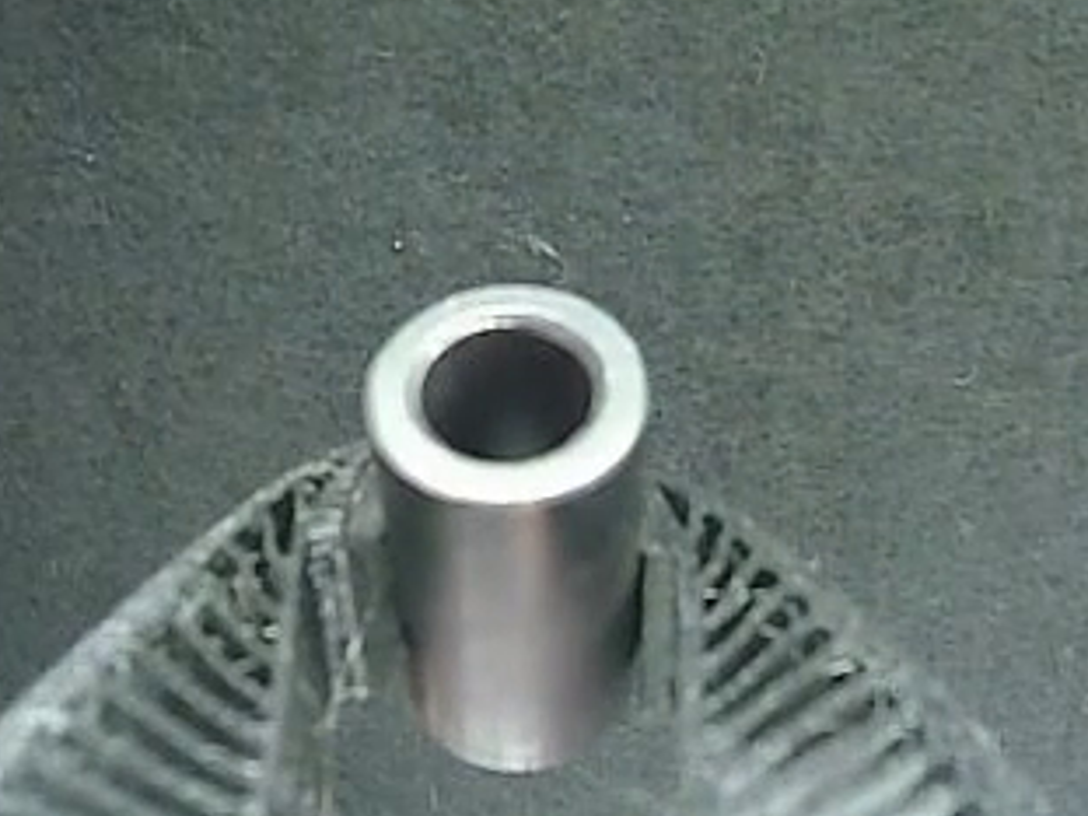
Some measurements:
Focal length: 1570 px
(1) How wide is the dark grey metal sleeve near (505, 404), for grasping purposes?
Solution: 1.9 centimeters
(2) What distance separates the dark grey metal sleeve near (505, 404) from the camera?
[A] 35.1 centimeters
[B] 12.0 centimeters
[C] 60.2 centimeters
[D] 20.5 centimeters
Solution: B
